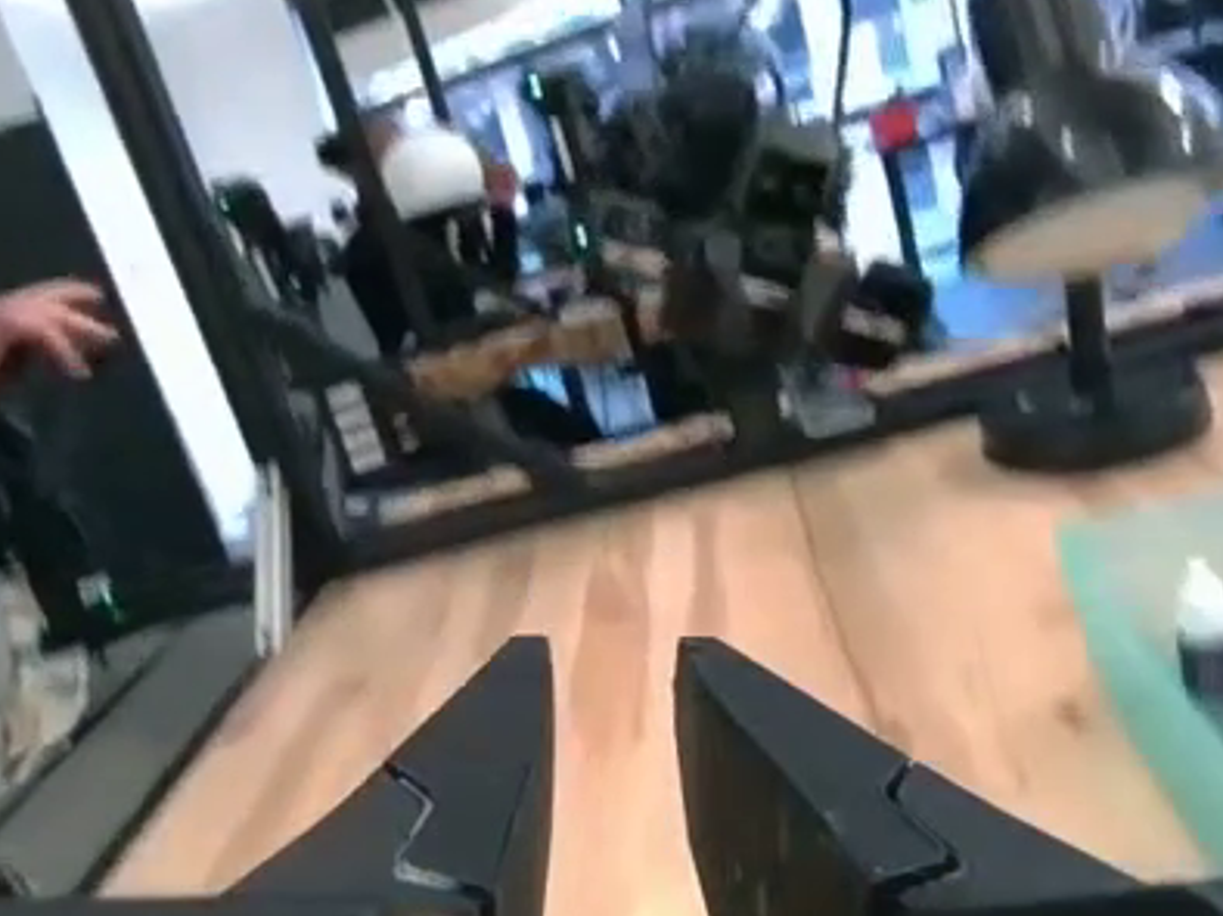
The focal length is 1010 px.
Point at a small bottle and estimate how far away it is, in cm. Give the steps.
Location: (1205, 616)
Edge pixels: (1202, 559), (1208, 699)
Span in pixels = sqrt((1208 - 1202)**2 + (699 - 559)**2) = 140 px
Physical span ~ 5.3 cm
Distance from the camera = focal length * physical span / span in pixels = 1010 * 5.3 / 140 = 38.2 cm
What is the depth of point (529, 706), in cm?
8.7
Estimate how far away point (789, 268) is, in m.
0.532
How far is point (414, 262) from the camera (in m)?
1.070
